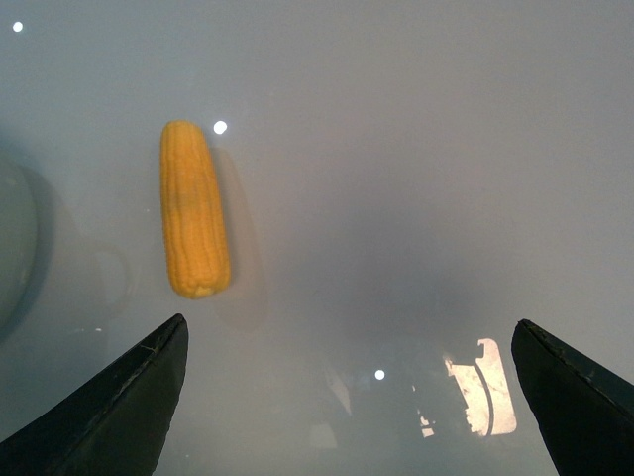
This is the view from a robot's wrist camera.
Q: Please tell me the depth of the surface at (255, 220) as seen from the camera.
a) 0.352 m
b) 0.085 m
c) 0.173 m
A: a)
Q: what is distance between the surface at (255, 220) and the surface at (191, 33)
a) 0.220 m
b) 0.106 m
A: a)
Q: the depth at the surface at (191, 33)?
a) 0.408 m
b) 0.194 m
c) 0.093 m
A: a)
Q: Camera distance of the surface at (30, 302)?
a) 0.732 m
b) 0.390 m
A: b)
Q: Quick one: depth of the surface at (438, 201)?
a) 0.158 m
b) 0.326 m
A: b)
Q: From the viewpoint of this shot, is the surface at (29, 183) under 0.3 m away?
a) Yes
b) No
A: b)
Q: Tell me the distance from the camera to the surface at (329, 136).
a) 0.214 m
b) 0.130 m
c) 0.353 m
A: c)
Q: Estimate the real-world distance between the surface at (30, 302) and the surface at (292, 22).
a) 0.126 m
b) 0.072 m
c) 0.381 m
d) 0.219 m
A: c)
